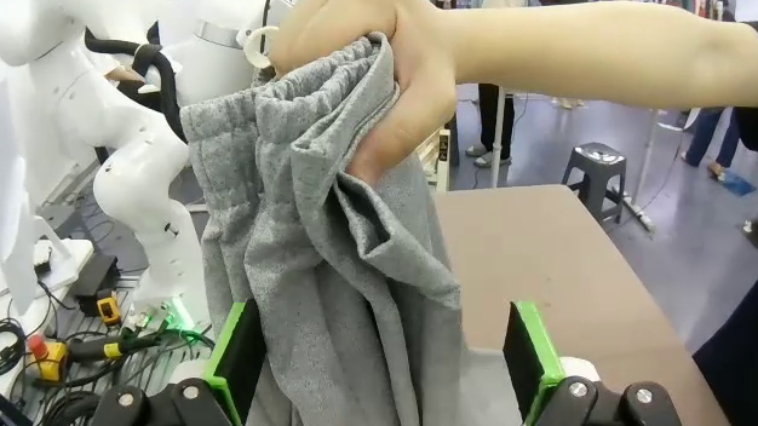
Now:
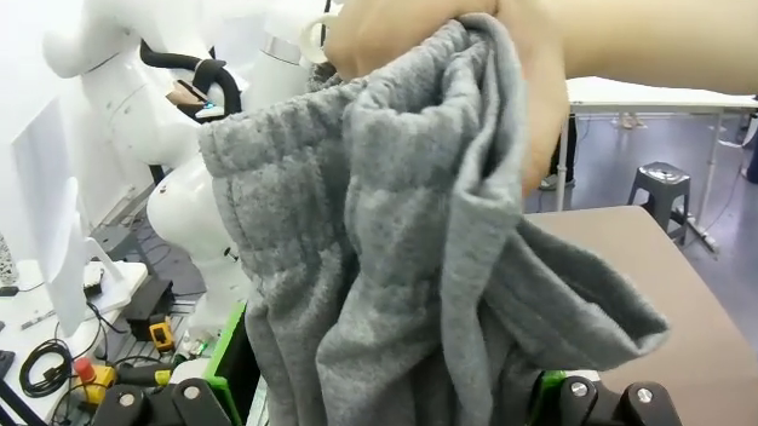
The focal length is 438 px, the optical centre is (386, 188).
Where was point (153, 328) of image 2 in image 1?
[100, 303]
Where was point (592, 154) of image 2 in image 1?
[530, 133]
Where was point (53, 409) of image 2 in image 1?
[10, 388]
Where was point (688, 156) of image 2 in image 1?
[626, 138]
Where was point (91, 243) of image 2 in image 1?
[39, 222]
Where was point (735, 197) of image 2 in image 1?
[672, 179]
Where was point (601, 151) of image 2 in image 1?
[539, 130]
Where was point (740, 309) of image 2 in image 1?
[675, 287]
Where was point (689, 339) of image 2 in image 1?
[606, 312]
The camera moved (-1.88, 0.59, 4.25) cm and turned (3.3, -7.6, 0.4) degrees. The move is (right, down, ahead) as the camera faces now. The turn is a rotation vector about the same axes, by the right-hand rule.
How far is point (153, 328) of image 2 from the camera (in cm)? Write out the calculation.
Match in image 1: (100, 303)
Lens distortion: too large to triangulate
Depth by eye ≈ 78.0 cm
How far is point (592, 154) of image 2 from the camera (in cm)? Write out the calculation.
Match in image 1: (530, 133)
Lens distortion: too large to triangulate
Depth by eye ≈ 339.5 cm
